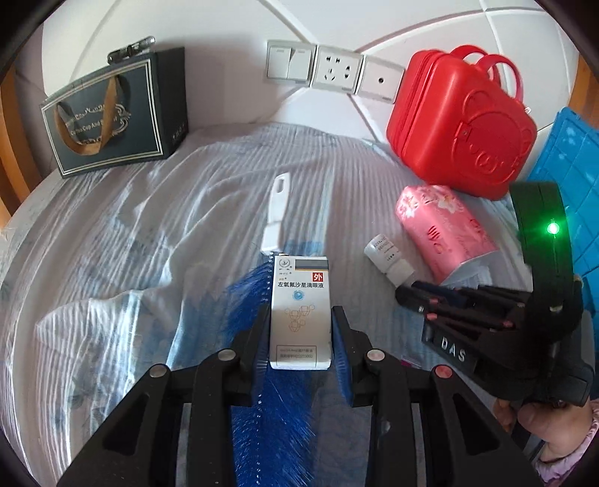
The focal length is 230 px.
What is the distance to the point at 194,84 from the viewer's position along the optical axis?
0.972 ft

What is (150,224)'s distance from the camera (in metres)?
0.216

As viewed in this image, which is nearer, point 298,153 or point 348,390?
point 348,390

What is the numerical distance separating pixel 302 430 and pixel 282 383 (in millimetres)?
39

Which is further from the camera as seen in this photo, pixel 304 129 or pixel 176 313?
pixel 304 129

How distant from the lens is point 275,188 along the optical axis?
0.835 feet

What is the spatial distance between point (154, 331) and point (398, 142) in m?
0.417

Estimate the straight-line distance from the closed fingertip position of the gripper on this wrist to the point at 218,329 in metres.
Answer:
0.075

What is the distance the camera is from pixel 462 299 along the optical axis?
14.8 centimetres

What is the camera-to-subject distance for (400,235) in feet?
0.843

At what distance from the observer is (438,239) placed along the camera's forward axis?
0.206 m

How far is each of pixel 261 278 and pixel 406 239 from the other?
0.583 ft

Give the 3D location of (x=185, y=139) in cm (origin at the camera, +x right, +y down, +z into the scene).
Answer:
(-19.8, -19.8, 33.3)

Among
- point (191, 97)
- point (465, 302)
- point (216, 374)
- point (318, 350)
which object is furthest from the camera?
point (191, 97)

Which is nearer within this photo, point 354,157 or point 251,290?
point 251,290

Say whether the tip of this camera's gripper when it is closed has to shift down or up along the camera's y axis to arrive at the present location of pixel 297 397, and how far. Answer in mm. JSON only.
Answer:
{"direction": "down", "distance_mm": 66}

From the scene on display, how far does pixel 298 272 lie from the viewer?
0.125 m

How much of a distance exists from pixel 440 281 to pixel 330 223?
0.453ft

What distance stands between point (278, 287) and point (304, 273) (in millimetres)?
16

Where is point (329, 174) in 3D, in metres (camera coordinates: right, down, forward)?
(0.044, -0.113, 0.315)

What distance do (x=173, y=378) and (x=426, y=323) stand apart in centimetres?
13.6

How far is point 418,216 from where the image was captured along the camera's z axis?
23.1 centimetres

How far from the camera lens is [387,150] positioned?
1.317 feet

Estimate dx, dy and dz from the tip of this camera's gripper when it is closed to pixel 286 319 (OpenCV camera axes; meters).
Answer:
(-0.006, -0.002, -0.020)

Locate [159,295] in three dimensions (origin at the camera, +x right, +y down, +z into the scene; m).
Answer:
(-0.111, 0.034, 0.158)

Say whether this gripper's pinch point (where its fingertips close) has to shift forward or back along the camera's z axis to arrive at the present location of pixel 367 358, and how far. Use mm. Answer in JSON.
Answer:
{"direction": "back", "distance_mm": 57}

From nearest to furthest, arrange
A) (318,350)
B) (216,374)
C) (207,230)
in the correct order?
(216,374), (318,350), (207,230)
